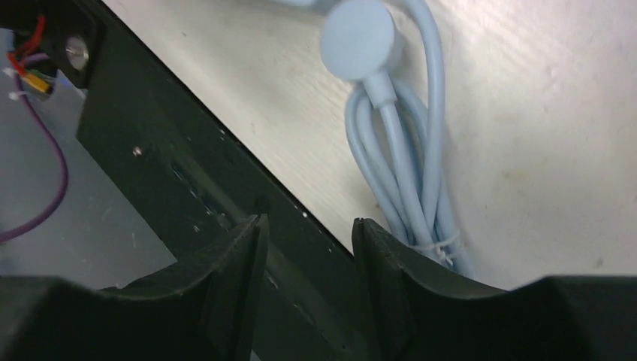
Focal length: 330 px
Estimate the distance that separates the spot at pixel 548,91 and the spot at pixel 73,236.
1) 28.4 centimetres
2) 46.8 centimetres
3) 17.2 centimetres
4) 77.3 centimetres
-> 2)
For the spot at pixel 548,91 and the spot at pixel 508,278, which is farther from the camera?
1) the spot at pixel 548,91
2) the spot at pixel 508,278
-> 2)
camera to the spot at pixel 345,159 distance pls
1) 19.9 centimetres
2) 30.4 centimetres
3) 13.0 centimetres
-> 1)
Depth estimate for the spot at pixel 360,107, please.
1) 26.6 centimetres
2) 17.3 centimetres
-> 2)
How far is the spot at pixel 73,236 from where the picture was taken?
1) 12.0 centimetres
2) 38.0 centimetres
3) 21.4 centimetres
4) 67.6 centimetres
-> 2)
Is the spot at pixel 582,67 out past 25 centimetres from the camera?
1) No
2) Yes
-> 1)
